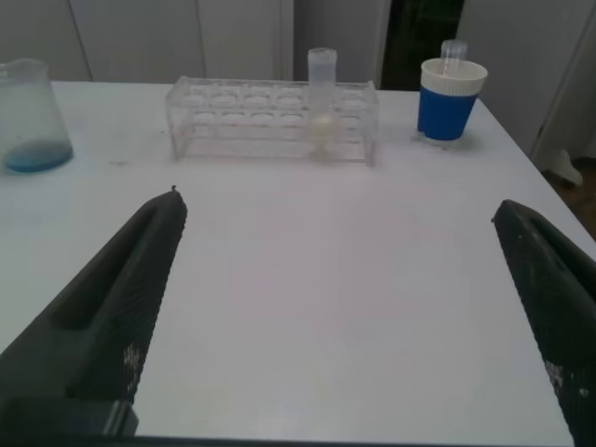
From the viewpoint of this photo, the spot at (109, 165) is 18.8 inches away.
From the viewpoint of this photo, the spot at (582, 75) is 56.6 inches away.
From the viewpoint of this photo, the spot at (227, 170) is 18.5 inches away.
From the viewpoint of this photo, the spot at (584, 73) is 56.6 inches away.
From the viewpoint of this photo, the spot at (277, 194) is 17.0 inches away.
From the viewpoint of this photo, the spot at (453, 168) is 18.8 inches away.
